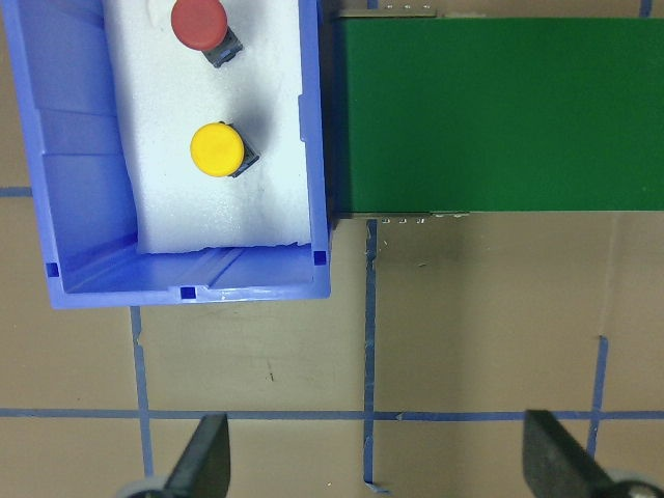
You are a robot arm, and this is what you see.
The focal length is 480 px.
Operator: how far the round yellow cap near <218, 147> from gripper fingers
Round it. Spell it out.
Robot: twenty-five centimetres
Operator: i need the depth for the red cap near <199, 21>
Round it. Spell it out.
Robot: thirty-three centimetres
Operator: Should the jaws be shifted right to match up with the red cap near <199, 21>? Write 1 for yes and 0 for no.
Robot: 0
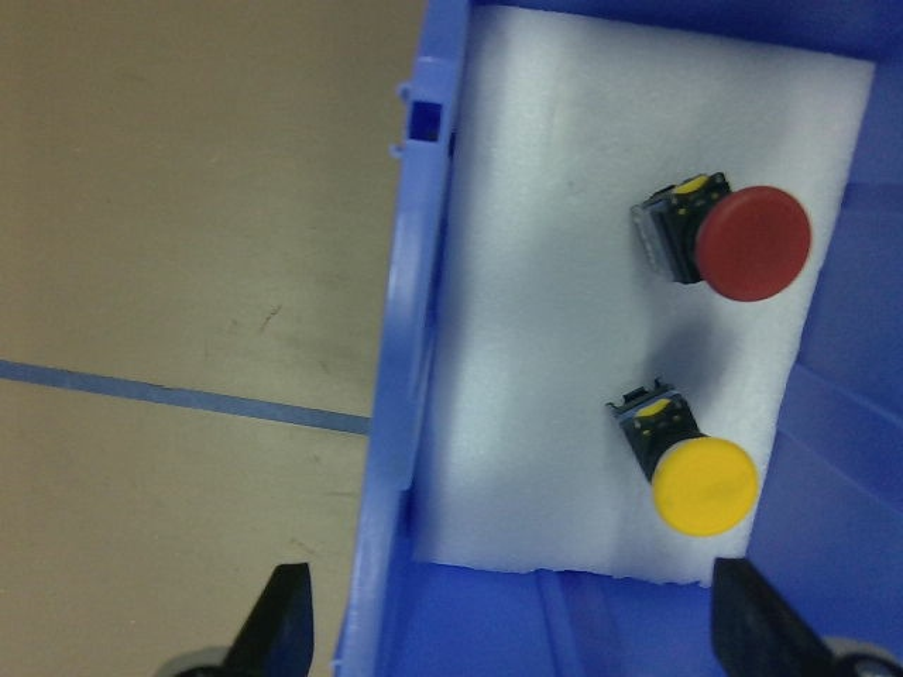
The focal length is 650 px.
Operator: how far the round yellow cap near <707, 478> from gripper fingers
Round it. Spell it out.
Robot: eleven centimetres
Operator: i need the depth for the red button
Round it. Spell it out.
Robot: twenty-one centimetres
Operator: Should the jaws be shifted right to match up with the red button? Write 1 for yes and 0 for no.
Robot: 1
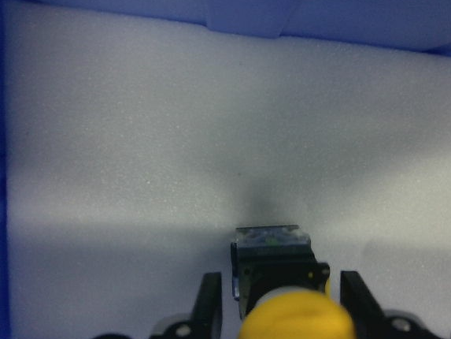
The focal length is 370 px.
Operator: how far the round yellow cap from gripper fingers
Round it. Spell it out.
Robot: five centimetres
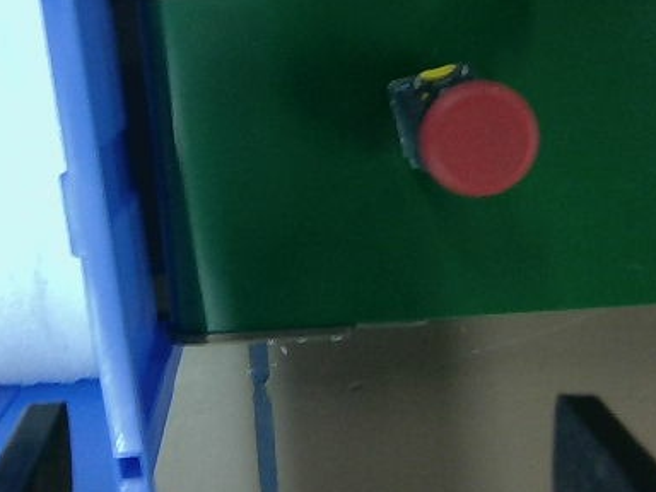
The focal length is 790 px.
Operator: how far the red button from gripper fingers
Round it. Spell it out.
Robot: sixteen centimetres
